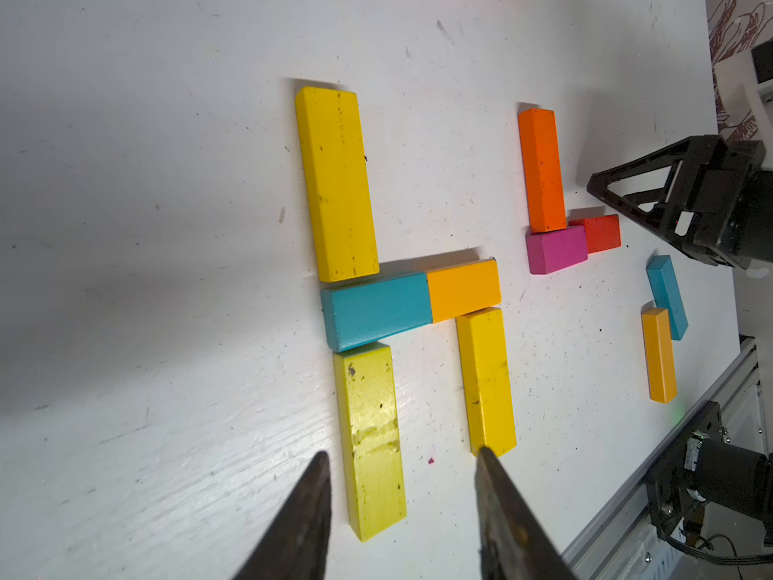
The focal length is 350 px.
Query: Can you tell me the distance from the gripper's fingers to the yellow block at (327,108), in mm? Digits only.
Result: 151
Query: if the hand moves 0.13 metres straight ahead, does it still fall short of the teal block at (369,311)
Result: no
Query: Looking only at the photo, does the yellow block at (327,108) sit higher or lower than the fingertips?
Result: higher
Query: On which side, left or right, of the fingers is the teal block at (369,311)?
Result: left
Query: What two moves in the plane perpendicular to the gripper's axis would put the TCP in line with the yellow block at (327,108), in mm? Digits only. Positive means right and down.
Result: -36, -74
